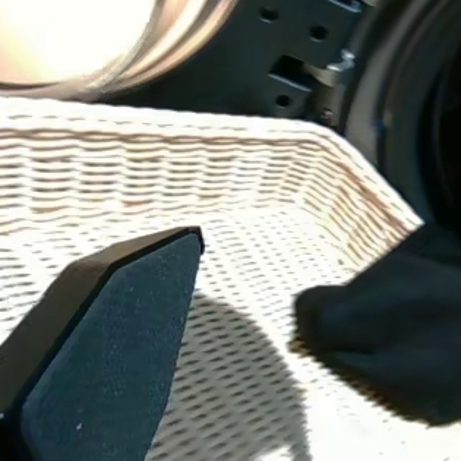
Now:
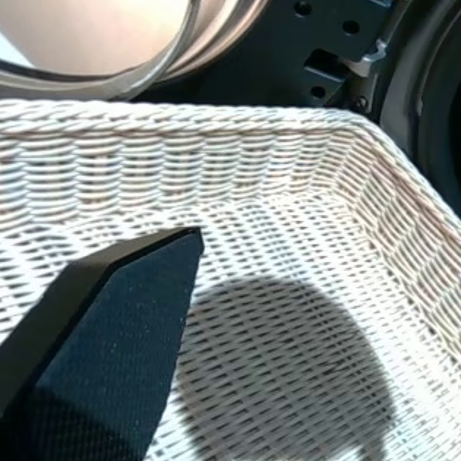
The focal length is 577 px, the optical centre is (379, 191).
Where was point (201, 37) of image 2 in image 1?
[162, 41]
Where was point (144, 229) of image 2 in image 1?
[100, 242]
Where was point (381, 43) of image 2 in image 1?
[346, 53]
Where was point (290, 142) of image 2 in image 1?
[255, 153]
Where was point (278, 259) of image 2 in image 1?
[246, 275]
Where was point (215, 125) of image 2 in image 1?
[179, 130]
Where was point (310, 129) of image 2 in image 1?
[276, 140]
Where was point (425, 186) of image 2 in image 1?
[394, 198]
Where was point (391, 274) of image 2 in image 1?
hidden
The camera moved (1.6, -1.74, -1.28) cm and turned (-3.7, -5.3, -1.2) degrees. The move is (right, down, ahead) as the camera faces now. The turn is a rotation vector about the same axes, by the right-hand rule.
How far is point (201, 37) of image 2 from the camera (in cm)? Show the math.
Same point in image 1: (162, 41)
Lens distortion: small
With the camera's turn undone = (162, 41) rotated by (3.7, 5.3, 1.2) degrees = (221, 2)
Disparity in y = 2 - 37 = -35 px
Pixels from centre = 2 - 191 = -189 px
Depth = (focal length × move down - pixels from centre × move ahead) / disparity = (577 × (-1.74) - (-189) × (-1.28)) / (-35) = (-1003.98 - 241.92) / (-35) = -1245.9 / (-35) = 35.6 cm
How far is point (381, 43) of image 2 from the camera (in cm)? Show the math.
Same point in image 1: (346, 53)
Lens distortion: small
With the camera's turn undone = (346, 53) rotated by (3.7, 5.3, 1.2) degrees = (403, 13)
Disparity in y = 13 - 43 = -30 px
Pixels from centre = 13 - 191 = -178 px
Depth = (focal length × move down - pixels from centre × move ahead) / disparity = (577 × (-1.74) - (-178) × (-1.28)) / (-30) = (-1003.98 - 227.84) / (-30) = -1231.82 / (-30) = 41.1 cm
